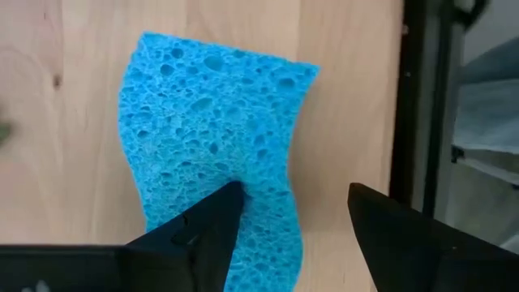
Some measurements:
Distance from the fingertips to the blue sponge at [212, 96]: 5.0 cm.
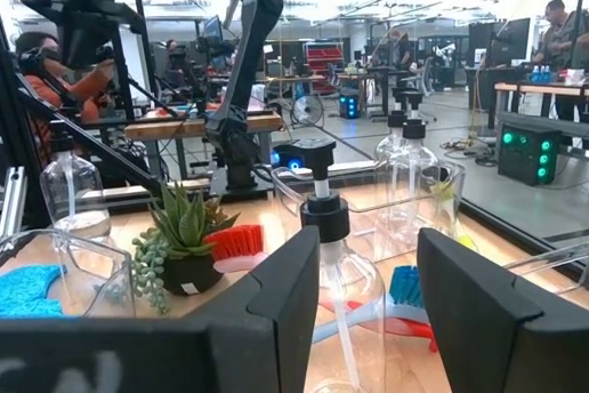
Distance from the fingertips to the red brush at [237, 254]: 31.0 cm.
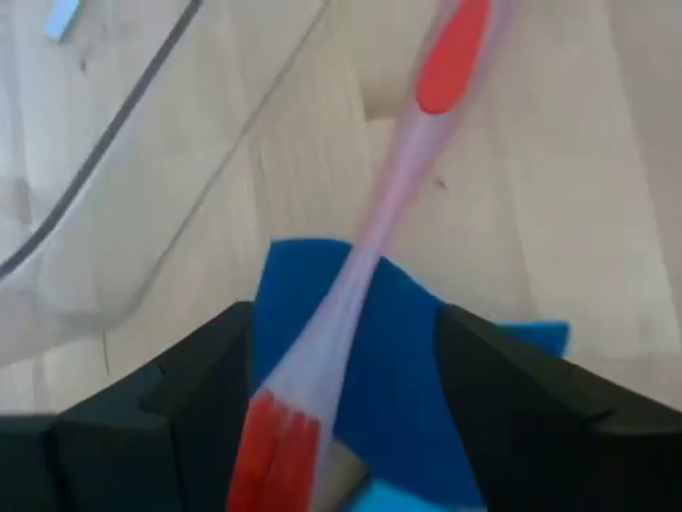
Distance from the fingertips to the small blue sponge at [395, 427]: 6.5 cm.
